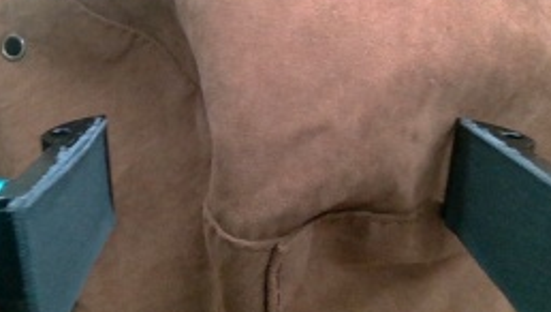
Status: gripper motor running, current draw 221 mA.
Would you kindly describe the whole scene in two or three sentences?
Brown material with a soft, suede-like look fills the view, with stitched seams and folds running across it. A dark gripper finger with a flat grey-blue inner face reaches in from each side. A small metal-rimmed hole is visible in the material at the upper left.
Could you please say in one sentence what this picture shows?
The picture shows a close-up of brown, suede-like material with seams and folds, seen between two dark gripper fingers.
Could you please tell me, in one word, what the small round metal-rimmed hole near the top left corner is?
Eyelet
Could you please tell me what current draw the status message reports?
The reported current draw is 221 mA.
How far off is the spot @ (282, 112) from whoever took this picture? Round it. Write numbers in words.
Four inches
